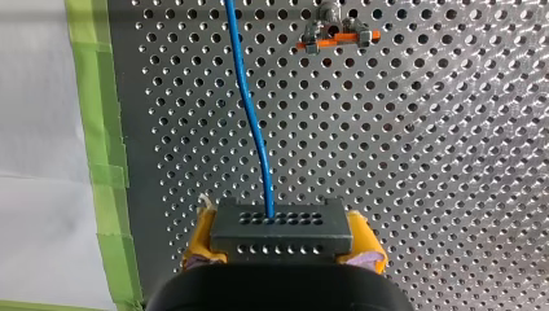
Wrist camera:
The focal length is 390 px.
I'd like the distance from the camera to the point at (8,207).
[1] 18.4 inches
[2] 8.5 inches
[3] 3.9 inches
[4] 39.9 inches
1
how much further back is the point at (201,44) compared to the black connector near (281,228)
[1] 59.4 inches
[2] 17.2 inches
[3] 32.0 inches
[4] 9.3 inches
4
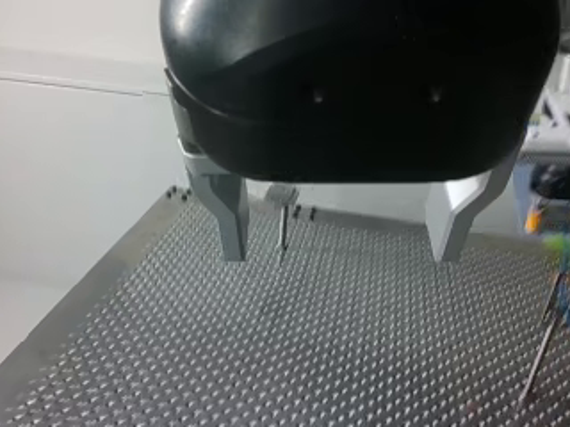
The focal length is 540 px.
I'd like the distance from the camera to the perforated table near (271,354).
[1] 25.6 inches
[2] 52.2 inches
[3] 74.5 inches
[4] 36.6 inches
1
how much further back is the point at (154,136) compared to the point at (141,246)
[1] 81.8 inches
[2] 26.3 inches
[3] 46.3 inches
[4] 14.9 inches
2
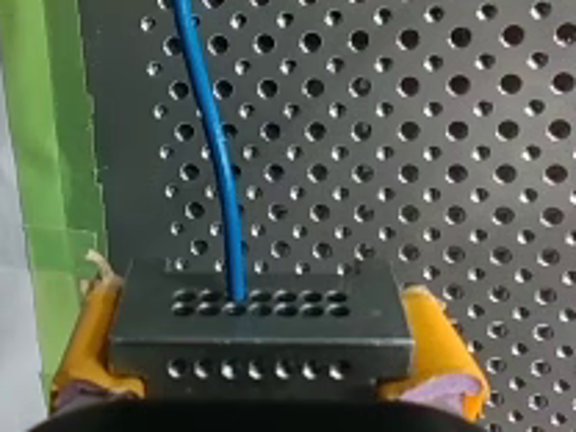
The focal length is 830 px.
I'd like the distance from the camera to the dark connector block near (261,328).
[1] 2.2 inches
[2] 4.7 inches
2
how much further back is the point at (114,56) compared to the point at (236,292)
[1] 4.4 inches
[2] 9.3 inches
2
